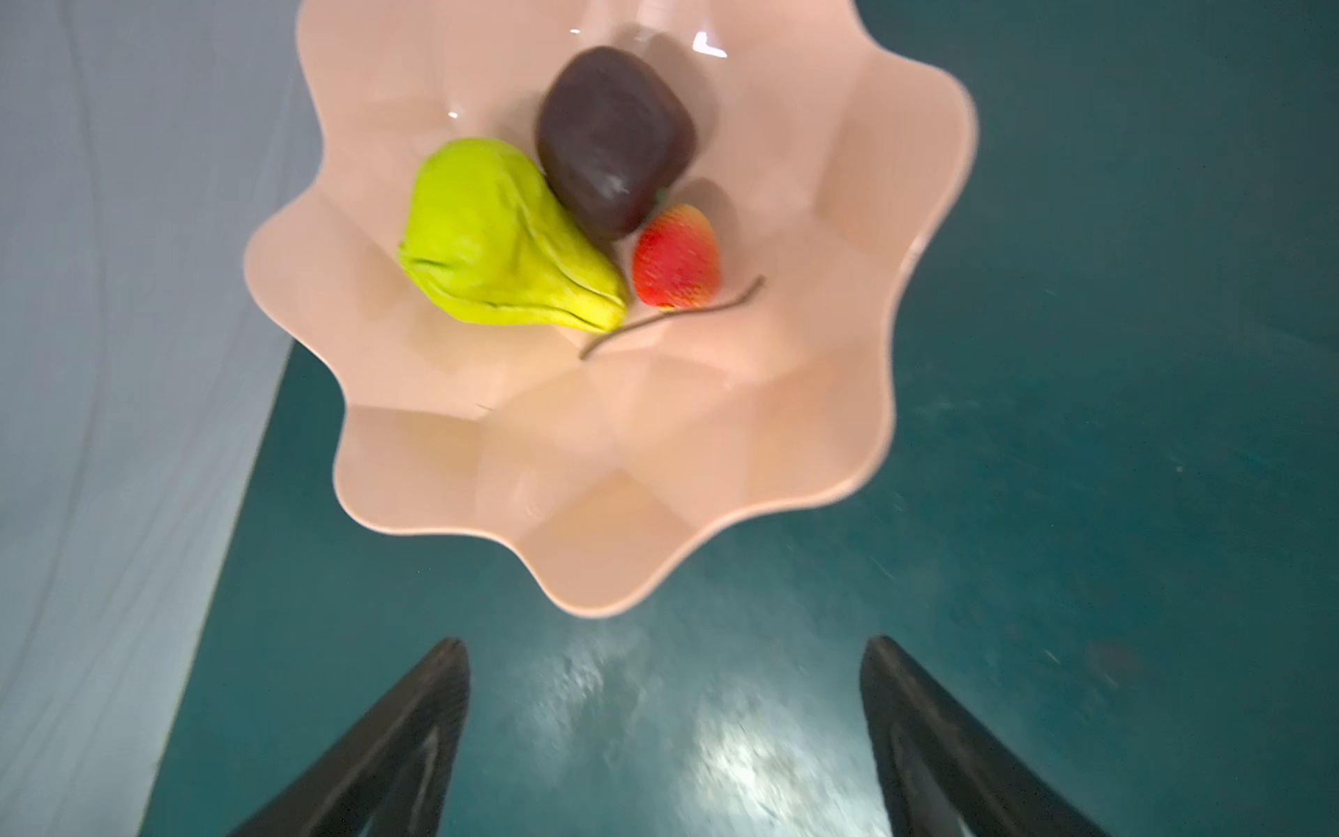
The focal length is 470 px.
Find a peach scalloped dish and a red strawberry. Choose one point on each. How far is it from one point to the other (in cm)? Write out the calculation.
Peach scalloped dish: pixel (653, 471), depth ≈ 19.0 cm
Red strawberry: pixel (677, 257), depth ≈ 18.1 cm
Offset across the image ≈ 7.9 cm
Depth offset = 19.0 − 18.1 = 0.9 cm
Distance = √(offset across the image² + depth offset²) = √(7.9² + 0.9²) = 8.0 cm
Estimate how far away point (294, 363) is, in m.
0.26
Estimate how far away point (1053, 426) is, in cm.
19.0
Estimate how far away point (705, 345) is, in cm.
20.5
